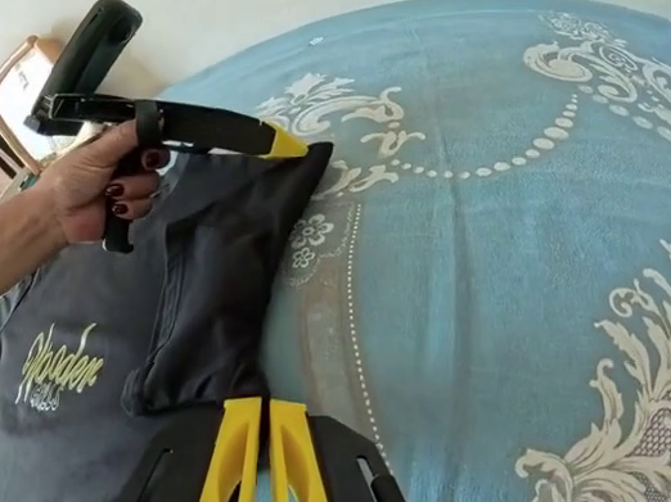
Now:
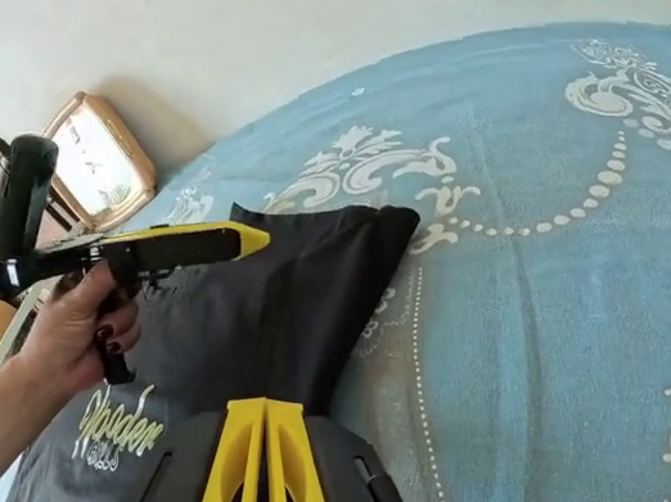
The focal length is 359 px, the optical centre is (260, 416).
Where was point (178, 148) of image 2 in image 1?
[129, 92]
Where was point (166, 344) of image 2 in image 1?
[108, 283]
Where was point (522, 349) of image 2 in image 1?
[452, 278]
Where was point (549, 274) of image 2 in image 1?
[484, 212]
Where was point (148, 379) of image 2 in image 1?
[90, 317]
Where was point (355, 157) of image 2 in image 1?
[306, 102]
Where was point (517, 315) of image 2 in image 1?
[449, 247]
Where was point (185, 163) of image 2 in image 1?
hidden
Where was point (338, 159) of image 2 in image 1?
[289, 104]
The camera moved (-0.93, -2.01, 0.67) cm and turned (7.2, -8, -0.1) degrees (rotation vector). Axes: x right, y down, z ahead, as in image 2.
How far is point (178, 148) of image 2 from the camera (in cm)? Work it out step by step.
In image 1: (129, 92)
Lens distortion: too large to triangulate
Depth by eye ≈ 82.3 cm
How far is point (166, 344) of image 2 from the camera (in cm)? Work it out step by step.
In image 1: (108, 283)
Lens distortion: too large to triangulate
Depth by eye ≈ 42.6 cm
